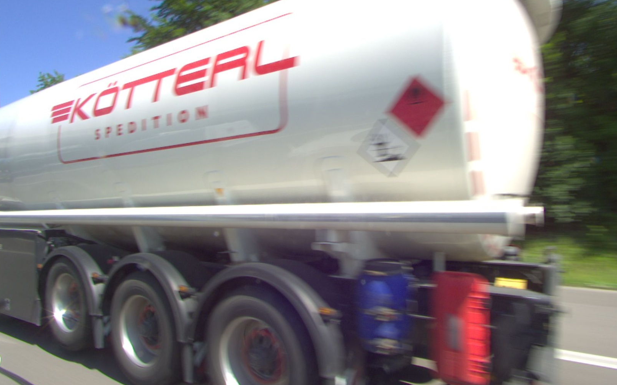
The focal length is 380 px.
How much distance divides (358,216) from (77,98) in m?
3.61

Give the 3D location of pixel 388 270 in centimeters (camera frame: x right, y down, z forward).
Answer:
(85, 80, 393)

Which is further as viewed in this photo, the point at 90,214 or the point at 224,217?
the point at 90,214

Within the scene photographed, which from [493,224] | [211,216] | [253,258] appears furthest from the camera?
[253,258]

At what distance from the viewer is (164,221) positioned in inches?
124

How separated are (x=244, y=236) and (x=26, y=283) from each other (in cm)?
306

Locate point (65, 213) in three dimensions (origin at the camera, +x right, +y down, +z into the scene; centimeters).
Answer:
(-257, 22, 416)

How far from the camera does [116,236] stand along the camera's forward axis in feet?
13.2

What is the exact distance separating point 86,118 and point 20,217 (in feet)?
6.26

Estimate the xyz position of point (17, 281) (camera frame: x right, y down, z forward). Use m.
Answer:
(-3.39, 1.01, 4.57)

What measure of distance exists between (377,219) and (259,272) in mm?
1907

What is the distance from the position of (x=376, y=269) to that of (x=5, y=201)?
5.56 metres

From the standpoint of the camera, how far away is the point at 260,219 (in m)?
2.53

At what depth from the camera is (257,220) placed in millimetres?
2553

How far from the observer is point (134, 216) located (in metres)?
3.41

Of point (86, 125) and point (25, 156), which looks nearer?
point (86, 125)

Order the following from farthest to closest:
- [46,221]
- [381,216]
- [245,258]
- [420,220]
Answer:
[46,221], [245,258], [420,220], [381,216]

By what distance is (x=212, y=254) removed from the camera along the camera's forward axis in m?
3.38

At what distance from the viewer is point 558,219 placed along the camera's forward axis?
1533 millimetres

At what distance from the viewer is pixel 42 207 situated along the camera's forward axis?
17.4 feet

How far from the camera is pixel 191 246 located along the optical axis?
11.8 ft

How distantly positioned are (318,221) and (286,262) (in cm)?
179

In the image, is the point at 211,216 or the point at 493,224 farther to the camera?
the point at 211,216
